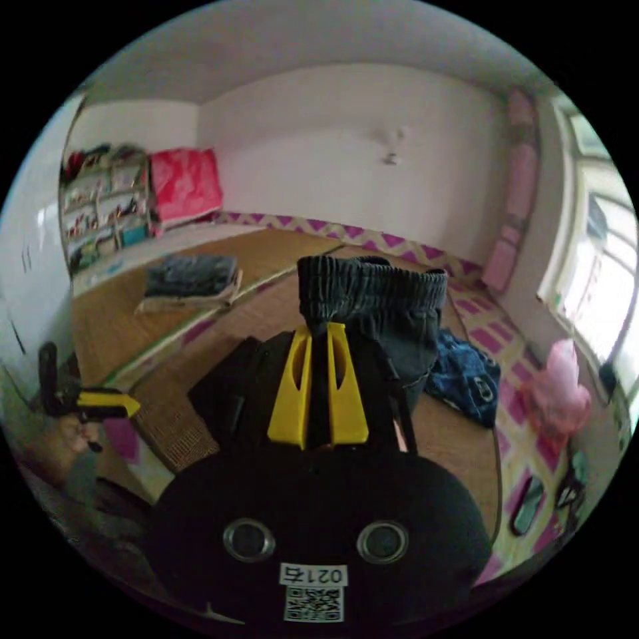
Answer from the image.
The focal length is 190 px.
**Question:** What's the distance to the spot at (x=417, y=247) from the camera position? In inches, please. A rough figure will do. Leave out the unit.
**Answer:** 63

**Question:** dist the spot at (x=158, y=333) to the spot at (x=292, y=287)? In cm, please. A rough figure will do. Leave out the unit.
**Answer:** 57

